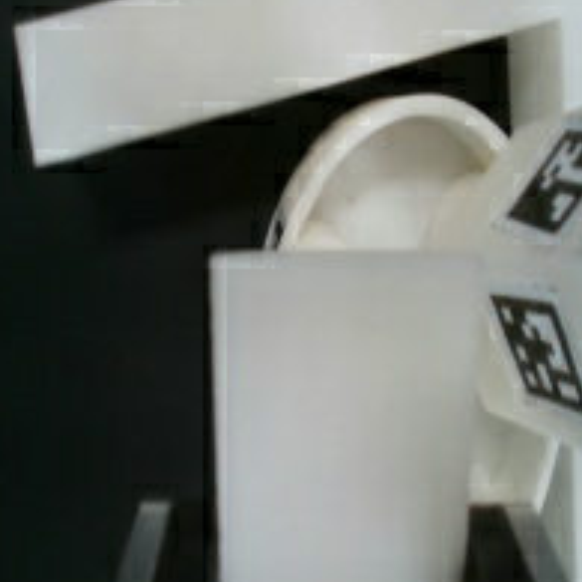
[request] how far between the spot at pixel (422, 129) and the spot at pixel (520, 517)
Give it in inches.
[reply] About 3.1in
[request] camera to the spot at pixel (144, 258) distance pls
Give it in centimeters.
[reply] About 16.3cm
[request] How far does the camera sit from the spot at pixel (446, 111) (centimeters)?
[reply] About 14.3cm
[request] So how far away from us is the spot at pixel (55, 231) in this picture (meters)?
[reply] About 0.158m
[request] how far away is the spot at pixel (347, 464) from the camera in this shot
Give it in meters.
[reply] About 0.102m
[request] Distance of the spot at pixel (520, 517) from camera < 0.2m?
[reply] Yes
